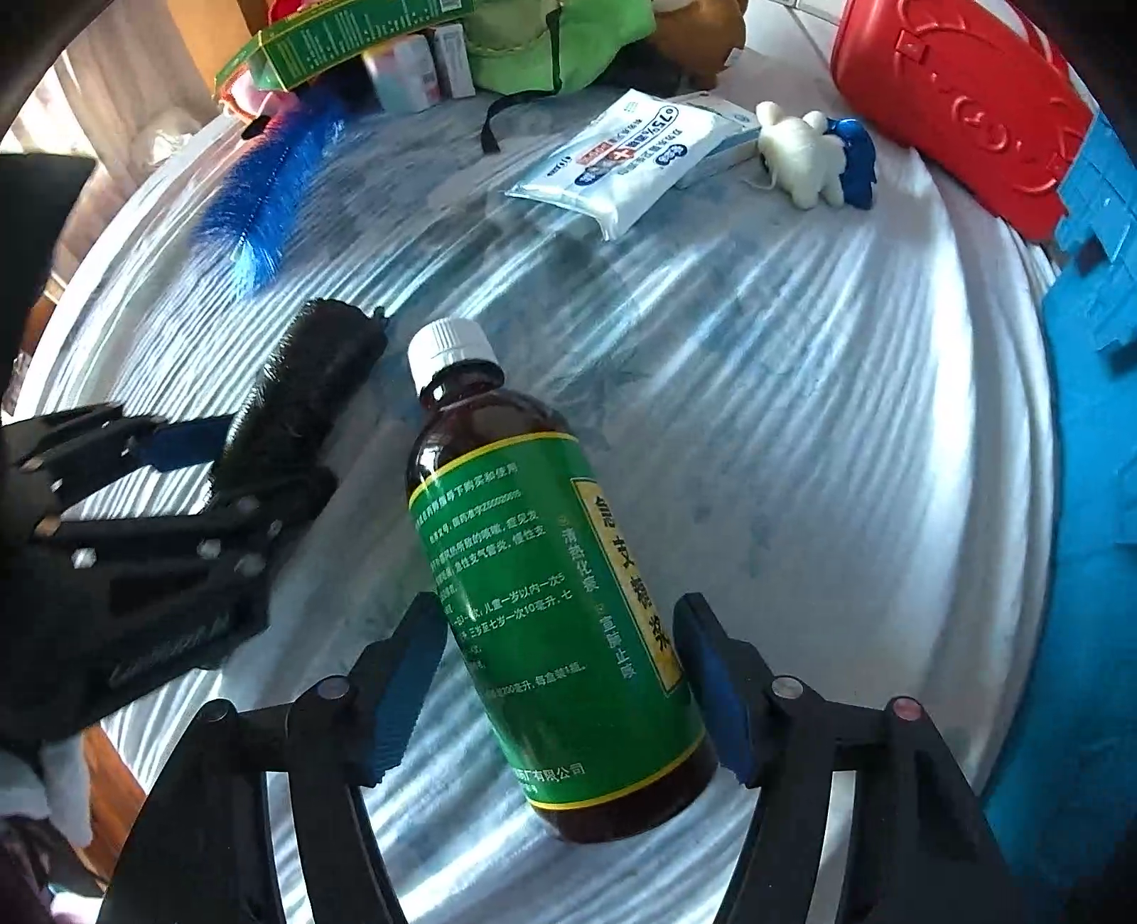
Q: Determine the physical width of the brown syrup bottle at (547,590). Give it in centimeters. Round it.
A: Around 5cm
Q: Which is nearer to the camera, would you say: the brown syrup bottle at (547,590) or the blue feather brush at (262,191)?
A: The brown syrup bottle
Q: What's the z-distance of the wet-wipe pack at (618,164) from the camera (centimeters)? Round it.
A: Around 17cm
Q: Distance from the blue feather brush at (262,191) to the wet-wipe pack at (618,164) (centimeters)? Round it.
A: Around 21cm
